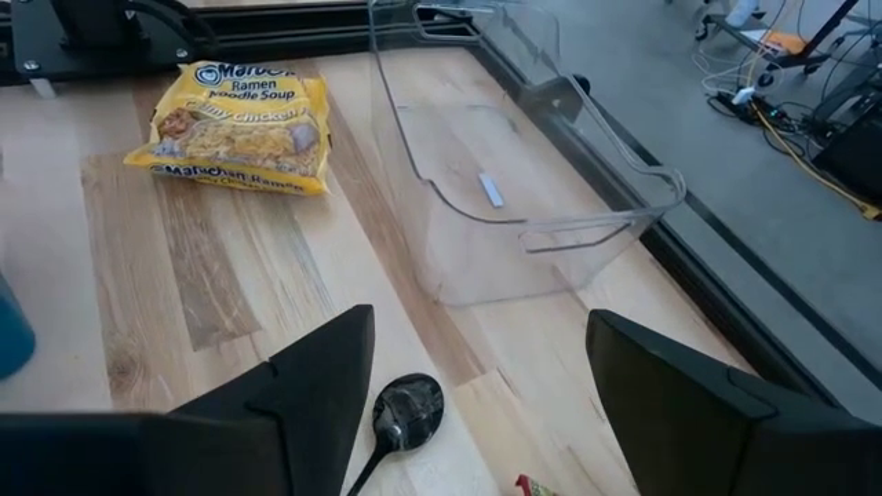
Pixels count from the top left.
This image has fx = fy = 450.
<question>what correction lines the end effector up with the yellow ramen packet near (240, 137)? horizontal and vertical</question>
<answer>Left: 156 mm, then up: 19 mm</answer>
<question>Measure how far the black spoon near (408, 407) is from the gripper's fingertips.</question>
<answer>174 mm</answer>
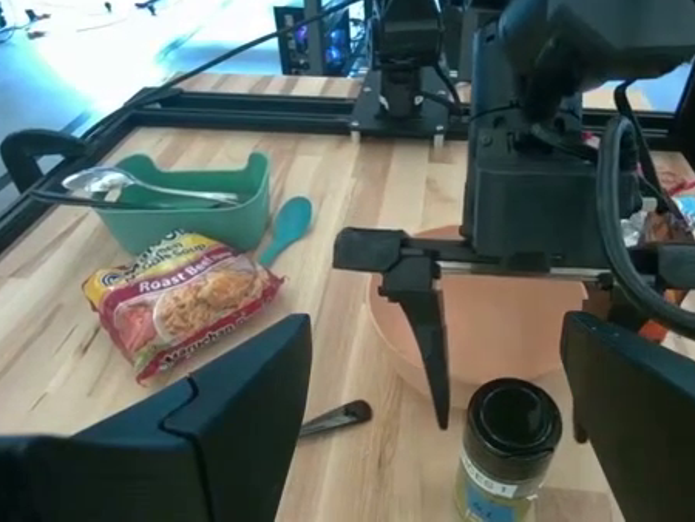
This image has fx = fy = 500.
<question>what correction lines the end effector up with the black lid near (511, 416)? horizontal and vertical</question>
<answer>Right: 42 mm, then down: 99 mm</answer>
<question>Measure how far the spoon near (292, 221) is from the gripper's fingertips.</question>
<answer>417 mm</answer>
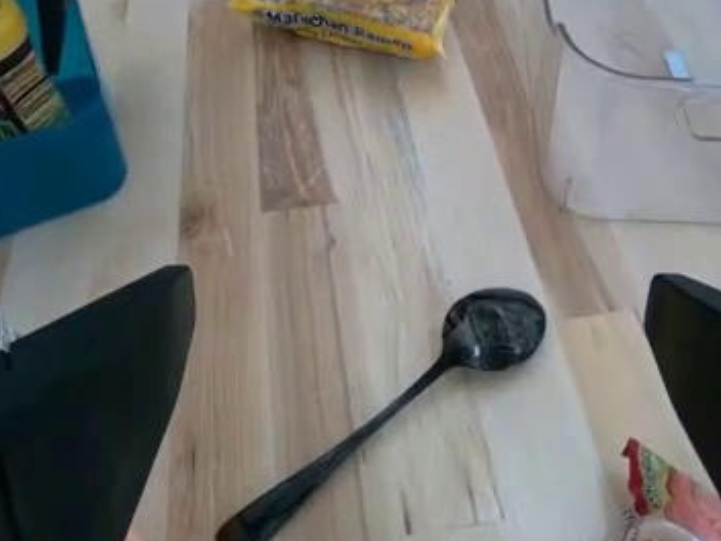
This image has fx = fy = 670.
<question>what correction lines the end effector up with the black spoon near (492, 333)? horizontal and vertical</question>
<answer>Right: 46 mm, then down: 108 mm</answer>
